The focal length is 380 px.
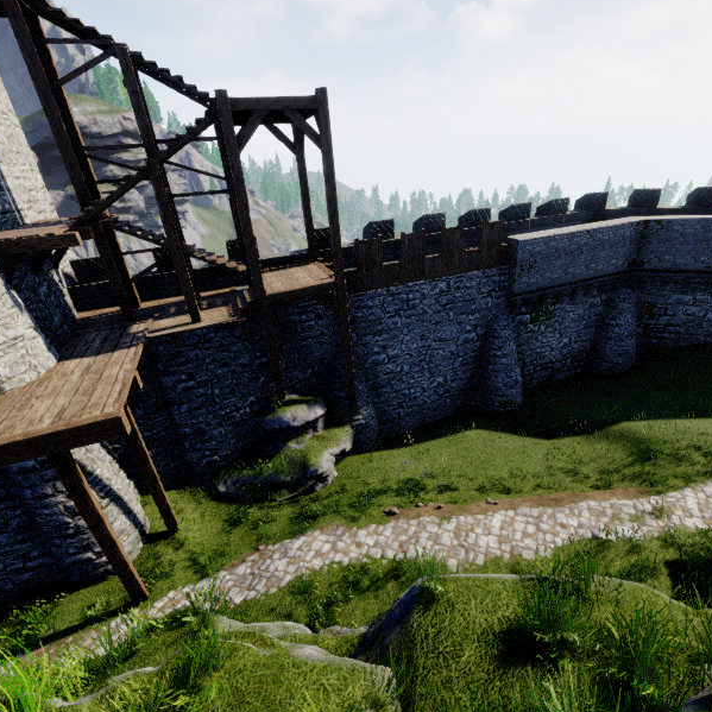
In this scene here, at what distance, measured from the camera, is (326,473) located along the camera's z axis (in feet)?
48.8

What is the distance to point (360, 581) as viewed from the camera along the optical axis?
1028 cm

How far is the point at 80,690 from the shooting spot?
5.66 metres

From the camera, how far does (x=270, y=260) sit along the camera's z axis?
58.5 feet

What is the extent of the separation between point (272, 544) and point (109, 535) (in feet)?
15.4

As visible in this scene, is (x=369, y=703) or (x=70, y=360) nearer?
(x=369, y=703)

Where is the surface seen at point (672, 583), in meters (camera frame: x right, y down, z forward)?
(8.13, 5.83, 9.48)

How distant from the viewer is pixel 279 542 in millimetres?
12202

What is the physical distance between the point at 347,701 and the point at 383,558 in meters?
6.74

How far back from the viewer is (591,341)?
74.4 feet

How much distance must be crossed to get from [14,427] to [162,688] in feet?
22.6

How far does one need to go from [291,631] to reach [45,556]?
9.04 m

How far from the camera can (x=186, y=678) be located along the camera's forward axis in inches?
178

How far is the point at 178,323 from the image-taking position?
1369 cm

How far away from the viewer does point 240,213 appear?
12.3 metres

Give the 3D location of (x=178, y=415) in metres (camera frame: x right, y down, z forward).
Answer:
(-6.39, 2.15, 13.88)

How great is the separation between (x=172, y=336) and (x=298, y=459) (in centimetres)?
643

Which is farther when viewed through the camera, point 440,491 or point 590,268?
point 590,268

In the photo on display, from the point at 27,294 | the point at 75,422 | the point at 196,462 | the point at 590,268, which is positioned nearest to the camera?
the point at 75,422

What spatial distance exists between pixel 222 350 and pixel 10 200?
8.19 m

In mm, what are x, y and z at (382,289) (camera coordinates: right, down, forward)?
(1144, -2876, 16483)

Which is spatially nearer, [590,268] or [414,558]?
[414,558]

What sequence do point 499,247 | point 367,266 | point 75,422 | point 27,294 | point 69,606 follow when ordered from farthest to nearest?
point 499,247 > point 367,266 > point 27,294 > point 69,606 > point 75,422
